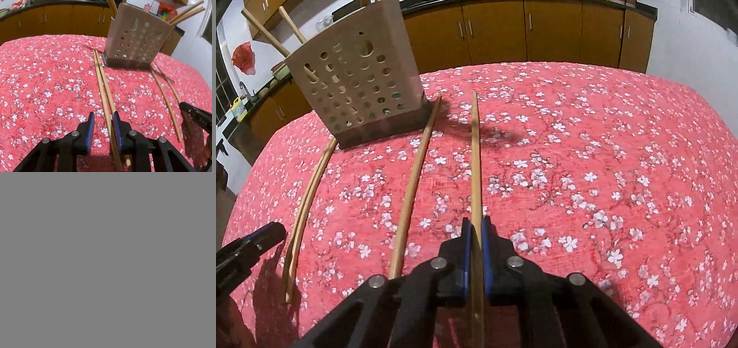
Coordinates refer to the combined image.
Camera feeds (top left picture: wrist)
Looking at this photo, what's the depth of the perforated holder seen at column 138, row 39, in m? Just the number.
0.18
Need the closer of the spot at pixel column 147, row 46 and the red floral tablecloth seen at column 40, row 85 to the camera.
red floral tablecloth seen at column 40, row 85
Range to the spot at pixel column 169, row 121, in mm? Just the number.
158
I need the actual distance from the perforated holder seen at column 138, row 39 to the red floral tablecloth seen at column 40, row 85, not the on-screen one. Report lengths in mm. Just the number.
207
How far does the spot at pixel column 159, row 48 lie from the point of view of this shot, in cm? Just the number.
20
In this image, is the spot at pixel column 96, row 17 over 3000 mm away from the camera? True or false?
false
